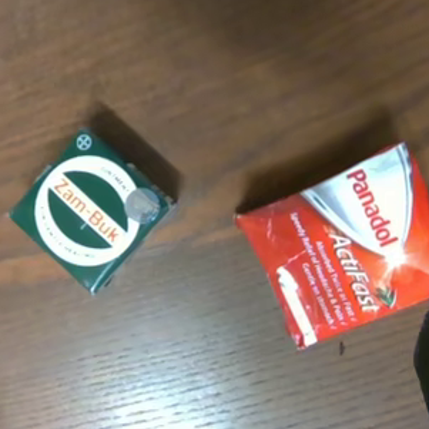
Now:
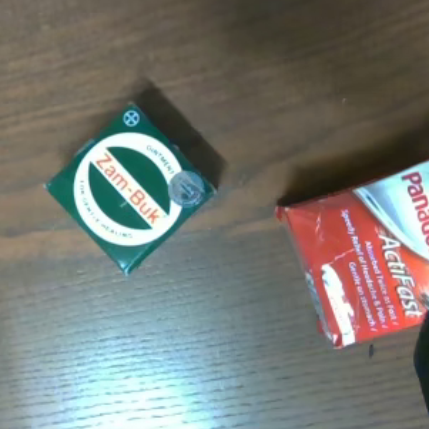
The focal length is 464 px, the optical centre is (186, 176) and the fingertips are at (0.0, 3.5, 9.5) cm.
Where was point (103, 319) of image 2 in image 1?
[79, 339]
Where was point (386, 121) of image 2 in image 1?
[334, 121]
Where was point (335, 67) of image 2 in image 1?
[280, 73]
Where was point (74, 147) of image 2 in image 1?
[34, 174]
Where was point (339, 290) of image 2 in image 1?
[296, 291]
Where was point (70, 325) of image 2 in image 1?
[48, 348]
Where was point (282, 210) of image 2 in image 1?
[237, 217]
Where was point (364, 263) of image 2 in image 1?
[317, 263]
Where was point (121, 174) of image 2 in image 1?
[79, 197]
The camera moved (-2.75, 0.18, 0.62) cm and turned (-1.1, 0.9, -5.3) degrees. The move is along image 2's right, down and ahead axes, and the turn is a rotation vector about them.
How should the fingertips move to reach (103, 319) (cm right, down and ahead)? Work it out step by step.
Same point in image 1: (79, 339)
Lens distortion: small
Corrected for the turn = (79, 339) rotated by (1.1, -0.9, 5.3) degrees = (58, 319)
Shift in x = 58 − 103 = -45 px
Pixels from centre = 58 − 186 = -128 px
Depth = (focal length × move right − pixels from centre × move ahead) ÷ shift = (464 × (-2.75) − (-128) × 0.62) ÷ (-45) = (-1276 − (-79.36)) ÷ (-45) = -1196.64 ÷ (-45) = 26.6 cm
Right of the camera = (x − centre x) × depth ÷ focal length = (103 − 186) × 26.6 ÷ 464 = -4.8 cm
Down from the camera = (y − centre y) × depth ÷ focal length = (319 − 176) × 26.6 ÷ 464 = 8.2 cm
Offset = (right, down, depth) − fingertips = (-4.8, 8.2, 26.6) − (0.0, 3.5, 9.5) = (-4.8, 4.7, 17.1) cm
Is that point where the fingertips would close? no
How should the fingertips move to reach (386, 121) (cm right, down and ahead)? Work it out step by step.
Same point in image 1: (334, 121)
Lens distortion: small
Corrected for the turn = (334, 121) rotated by (1.1, -0.9, 5.3) degrees = (331, 126)
Shift in x = 331 − 386 = -55 px
Pixels from centre = 331 − 186 = 145 px
Depth = (focal length × move right − pixels from centre × move ahead) ÷ shift = (464 × (-2.75) − 145 × 0.62) ÷ (-55) = (-1276 − 89.9) ÷ (-55) = -1365.9 ÷ (-55) = 24.8 cm
Right of the camera = (x − centre x) × depth ÷ focal length = (386 − 186) × 24.8 ÷ 464 = 10.7 cm
Down from the camera = (y − centre y) × depth ÷ focal length = (121 − 176) × 24.8 ÷ 464 = -2.9 cm
Offset = (right, down, depth) − fingertips = (10.7, -2.9, 24.8) − (0.0, 3.5, 9.5) = (10.7, -6.4, 15.3) cm
Is that point where the fingertips would close? no
